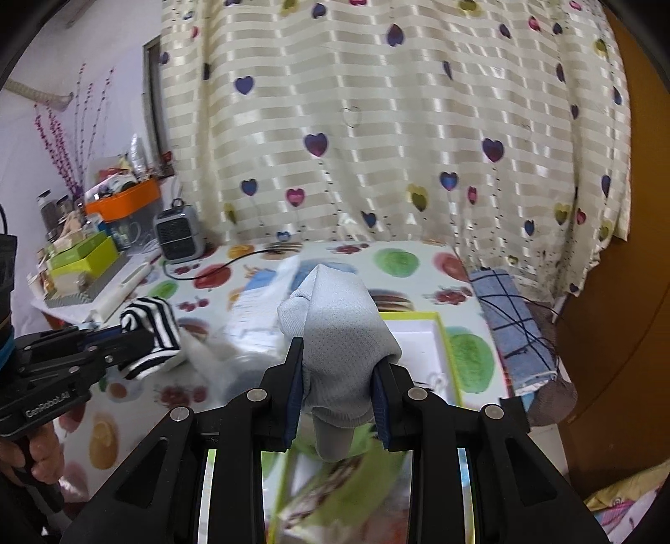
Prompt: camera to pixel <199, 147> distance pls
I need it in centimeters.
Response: That's 53.2 centimeters.

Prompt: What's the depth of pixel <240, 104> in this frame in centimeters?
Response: Maybe 49.1 centimeters.

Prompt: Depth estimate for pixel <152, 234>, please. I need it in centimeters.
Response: The depth is 72.3 centimeters.

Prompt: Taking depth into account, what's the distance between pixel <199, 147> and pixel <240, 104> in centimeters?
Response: ~15.3 centimeters

